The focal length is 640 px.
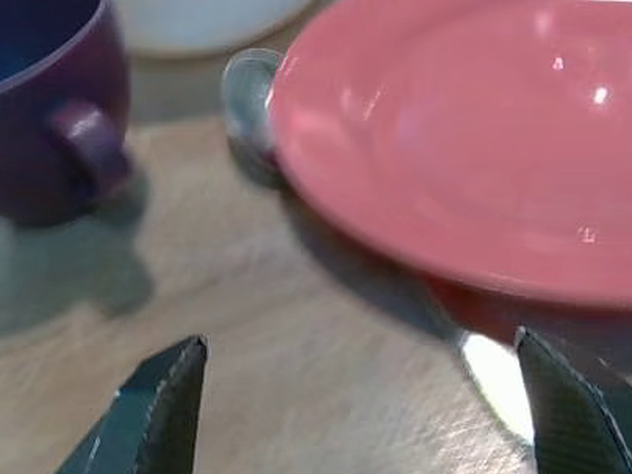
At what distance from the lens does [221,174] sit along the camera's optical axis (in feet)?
0.788

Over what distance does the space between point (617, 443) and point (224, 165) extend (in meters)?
0.189

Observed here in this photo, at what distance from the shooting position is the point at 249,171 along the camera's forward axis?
0.779 feet

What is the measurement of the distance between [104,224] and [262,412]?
108 mm

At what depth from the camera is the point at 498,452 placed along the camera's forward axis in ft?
0.468

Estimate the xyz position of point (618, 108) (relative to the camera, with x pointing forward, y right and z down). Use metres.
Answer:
(0.216, 0.101, -0.043)

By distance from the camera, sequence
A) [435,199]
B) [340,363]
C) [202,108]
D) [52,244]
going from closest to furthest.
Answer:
[340,363] → [435,199] → [52,244] → [202,108]

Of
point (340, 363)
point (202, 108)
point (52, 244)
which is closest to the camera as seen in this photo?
point (340, 363)

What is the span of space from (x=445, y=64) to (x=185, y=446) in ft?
0.651

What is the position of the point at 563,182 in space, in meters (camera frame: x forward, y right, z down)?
(0.194, 0.075, -0.017)

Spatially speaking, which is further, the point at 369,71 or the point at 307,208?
the point at 369,71

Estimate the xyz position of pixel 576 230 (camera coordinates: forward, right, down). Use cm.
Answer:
(17.8, 7.2, -0.2)

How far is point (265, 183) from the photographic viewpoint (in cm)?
23.1

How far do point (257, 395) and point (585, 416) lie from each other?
9.9 cm

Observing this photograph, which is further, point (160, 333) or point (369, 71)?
point (369, 71)

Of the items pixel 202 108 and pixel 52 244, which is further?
pixel 202 108

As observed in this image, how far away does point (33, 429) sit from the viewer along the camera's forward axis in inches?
6.84

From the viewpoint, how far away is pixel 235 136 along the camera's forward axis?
0.797ft

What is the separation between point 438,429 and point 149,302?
0.099 m

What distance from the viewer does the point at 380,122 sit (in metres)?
0.231

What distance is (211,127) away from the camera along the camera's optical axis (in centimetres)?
26.5

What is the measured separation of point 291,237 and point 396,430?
7.8 cm

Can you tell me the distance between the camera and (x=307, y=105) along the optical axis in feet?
0.760
